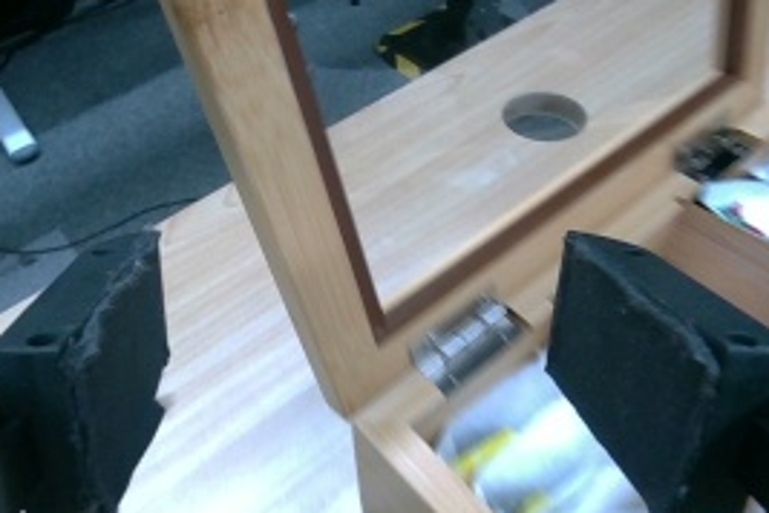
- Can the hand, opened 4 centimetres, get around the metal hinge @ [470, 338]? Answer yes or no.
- Yes
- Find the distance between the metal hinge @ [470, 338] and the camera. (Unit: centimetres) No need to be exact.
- 20 centimetres
